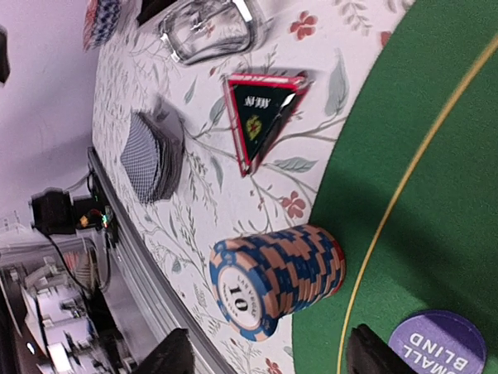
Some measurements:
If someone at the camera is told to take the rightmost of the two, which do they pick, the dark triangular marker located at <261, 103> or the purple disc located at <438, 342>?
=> the purple disc
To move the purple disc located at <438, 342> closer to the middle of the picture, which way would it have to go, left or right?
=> left
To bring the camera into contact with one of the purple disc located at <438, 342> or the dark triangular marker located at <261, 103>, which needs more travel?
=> the dark triangular marker
